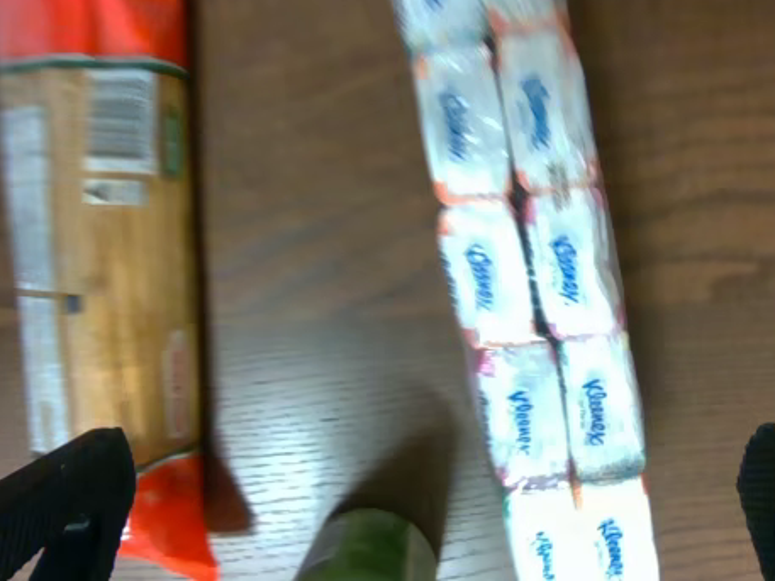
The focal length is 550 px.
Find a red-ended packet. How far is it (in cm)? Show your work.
Pixel: (87, 46)
Edges: (15, 280), (194, 269)
Apparent span = sqrt((194 - 15)^2 + (280 - 269)^2) = 179 px
Physical span ≈ 7.9 cm
Depth = focal length * physical span / apparent span = 550 * 7.9 / 179 = 24.3 cm
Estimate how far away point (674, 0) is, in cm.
24.8
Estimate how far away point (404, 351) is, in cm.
27.6
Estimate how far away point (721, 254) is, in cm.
26.0
